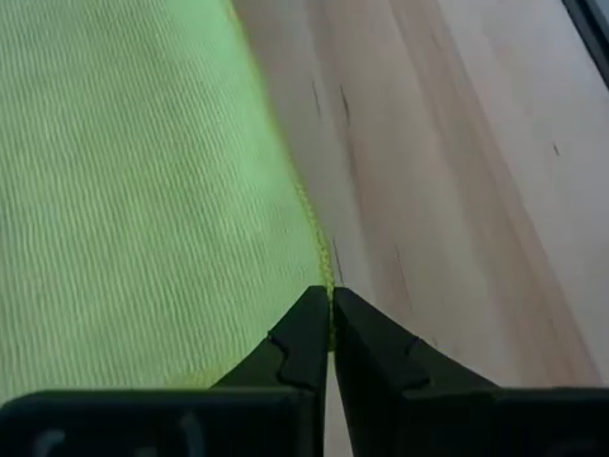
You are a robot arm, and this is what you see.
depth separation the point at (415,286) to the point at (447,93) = 3.5 cm
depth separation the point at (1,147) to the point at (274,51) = 4.1 cm
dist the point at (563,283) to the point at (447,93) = 9.4 cm
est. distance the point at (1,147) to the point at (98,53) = 5.2 cm
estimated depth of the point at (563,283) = 16.1 cm
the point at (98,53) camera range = 16.1 cm
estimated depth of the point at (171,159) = 15.3 cm
